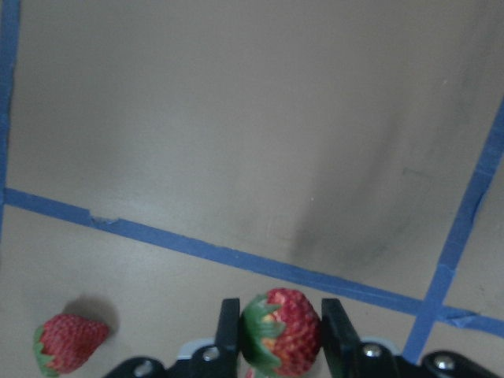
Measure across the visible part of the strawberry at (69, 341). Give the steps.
True size ≈ 3.0 cm
Edge pixels: (53, 317), (83, 362)
Size in the image = √((83 - 53)² + (362 - 317)²) = 54 px
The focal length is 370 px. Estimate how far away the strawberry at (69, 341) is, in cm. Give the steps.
Distance from the camera = focal length · true size / size in the image = 370 · 3.0 / 54 = 20.6 cm
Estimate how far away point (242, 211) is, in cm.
19.0
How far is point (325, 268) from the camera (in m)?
0.193
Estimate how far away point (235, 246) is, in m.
0.195
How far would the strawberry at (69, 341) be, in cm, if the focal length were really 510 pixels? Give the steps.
Distance from the camera = focal length · true size / size in the image = 510 · 3.0 / 54 = 28.3 cm
